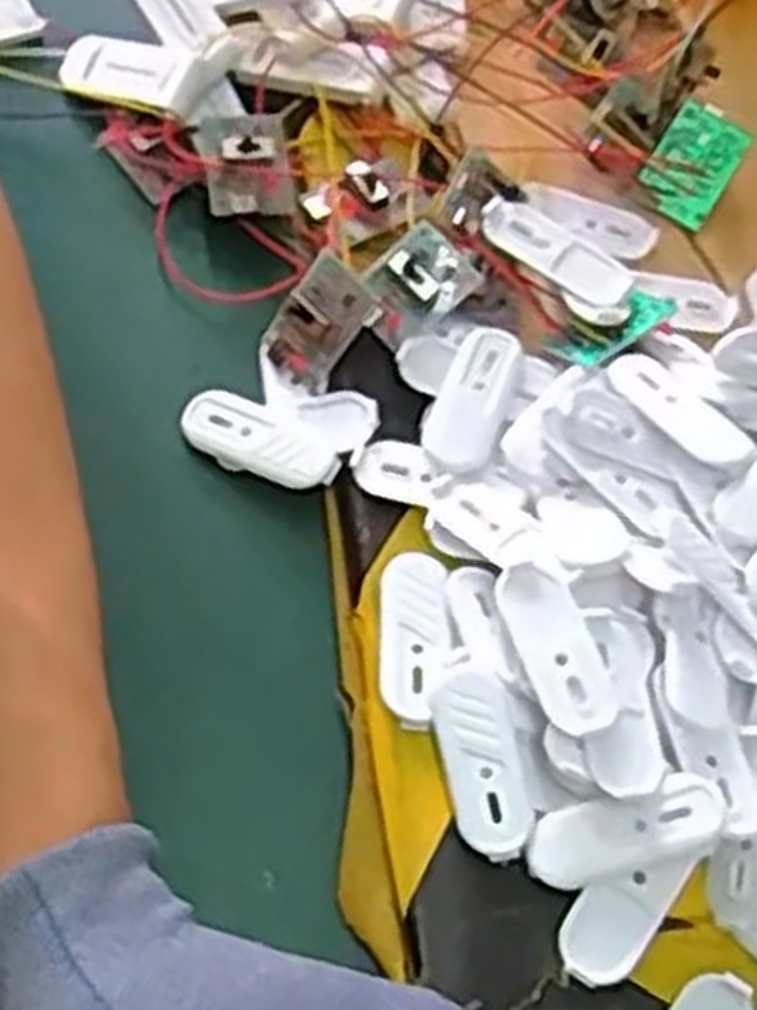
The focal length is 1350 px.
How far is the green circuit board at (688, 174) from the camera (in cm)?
43.9
